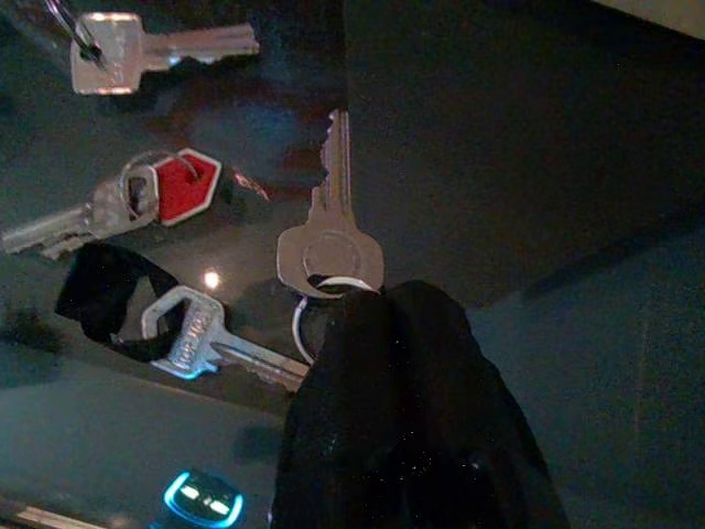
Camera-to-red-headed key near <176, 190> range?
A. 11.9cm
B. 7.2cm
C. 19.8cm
A. 11.9cm

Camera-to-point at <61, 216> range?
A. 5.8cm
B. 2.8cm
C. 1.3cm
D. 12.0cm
D. 12.0cm

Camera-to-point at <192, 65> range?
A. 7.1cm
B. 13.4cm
B. 13.4cm

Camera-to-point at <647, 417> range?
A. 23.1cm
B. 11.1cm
B. 11.1cm

